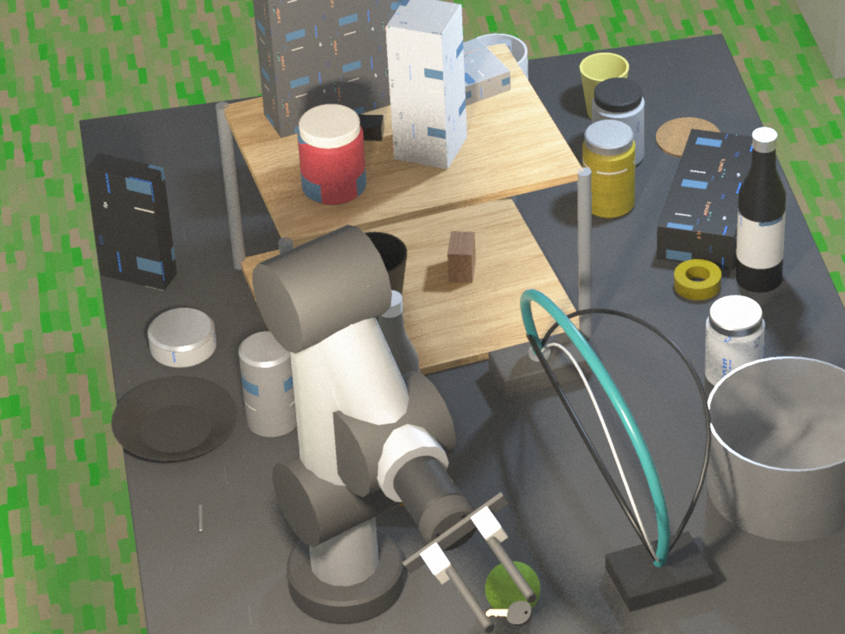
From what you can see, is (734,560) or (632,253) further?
(632,253)

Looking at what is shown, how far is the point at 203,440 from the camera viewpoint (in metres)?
3.521

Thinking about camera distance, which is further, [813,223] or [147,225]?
[813,223]

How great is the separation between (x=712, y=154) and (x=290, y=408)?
0.720 meters

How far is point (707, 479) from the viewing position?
11.205 ft

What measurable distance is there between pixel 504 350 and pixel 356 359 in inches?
22.28

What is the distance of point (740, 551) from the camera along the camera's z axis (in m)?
3.338

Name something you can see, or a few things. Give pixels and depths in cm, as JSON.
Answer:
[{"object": "can", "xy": [267, 385], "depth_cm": 346.6}, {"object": "jar", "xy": [332, 154], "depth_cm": 339.6}]

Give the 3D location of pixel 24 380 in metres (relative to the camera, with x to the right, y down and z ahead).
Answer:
(-0.693, 0.110, 4.990)

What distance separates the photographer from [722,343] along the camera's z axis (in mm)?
3501

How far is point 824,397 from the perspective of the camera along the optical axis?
3.442m

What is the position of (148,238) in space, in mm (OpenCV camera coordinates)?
(-355, -101, 3703)

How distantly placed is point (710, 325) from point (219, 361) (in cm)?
62.5

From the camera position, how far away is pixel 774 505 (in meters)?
3.314

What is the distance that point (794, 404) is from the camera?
346.6 cm

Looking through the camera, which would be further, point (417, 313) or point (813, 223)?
point (813, 223)

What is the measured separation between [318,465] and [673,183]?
33.23 inches

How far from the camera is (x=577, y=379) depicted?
11.742 feet
